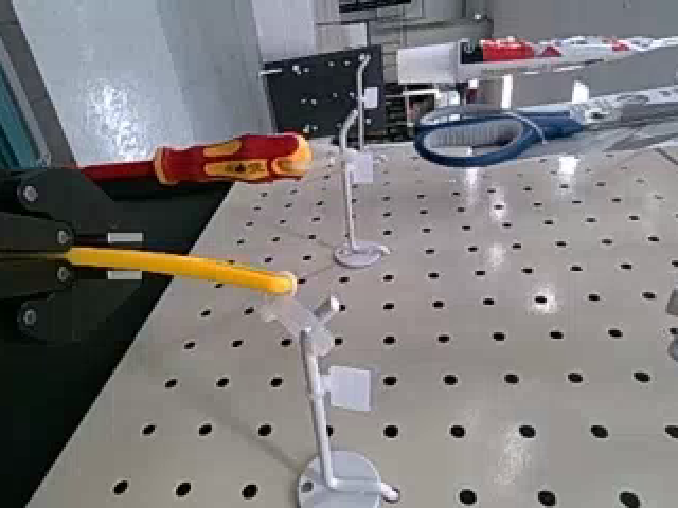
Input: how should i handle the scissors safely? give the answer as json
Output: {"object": "scissors", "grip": "hold by the blue handles", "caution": "keep fingers away from the blades"}
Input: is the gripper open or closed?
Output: closed, or nearly so
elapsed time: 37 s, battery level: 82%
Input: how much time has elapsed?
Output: 37 seconds have elapsed.
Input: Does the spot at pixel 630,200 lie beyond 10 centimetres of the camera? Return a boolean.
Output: true
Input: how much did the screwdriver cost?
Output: i can't tell its price from the photo.
